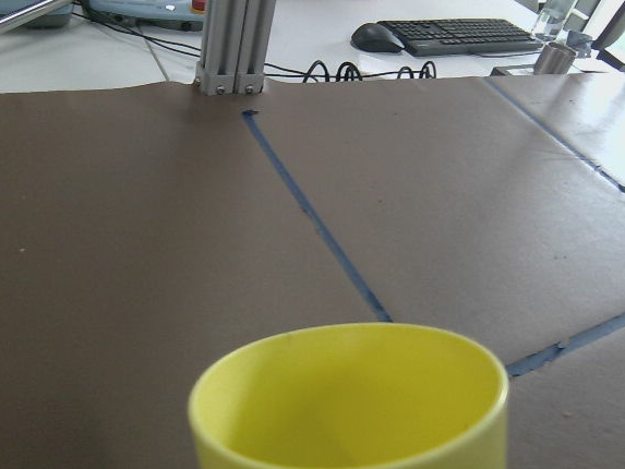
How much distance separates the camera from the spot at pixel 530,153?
23.8 inches
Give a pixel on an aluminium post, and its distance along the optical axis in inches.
233,25, 19.9 inches
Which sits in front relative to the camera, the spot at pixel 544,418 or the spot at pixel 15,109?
The spot at pixel 544,418
